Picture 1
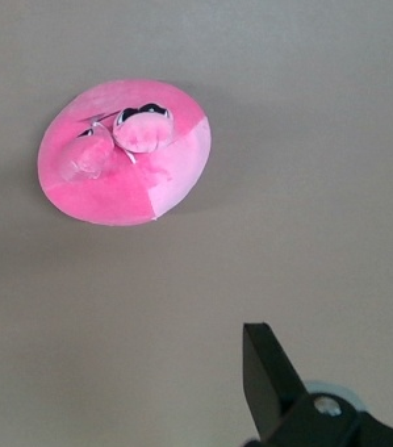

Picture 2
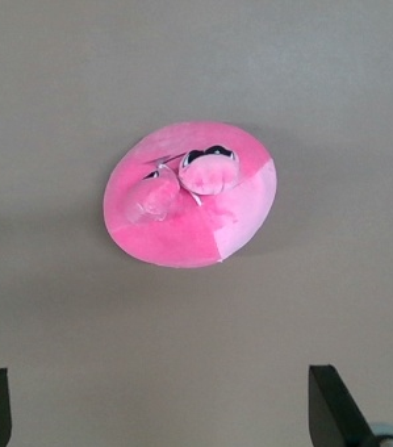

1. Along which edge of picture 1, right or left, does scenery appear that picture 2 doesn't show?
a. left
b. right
b. right
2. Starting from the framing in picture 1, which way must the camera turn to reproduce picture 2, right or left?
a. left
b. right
a. left
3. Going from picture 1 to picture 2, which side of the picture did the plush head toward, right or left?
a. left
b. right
b. right
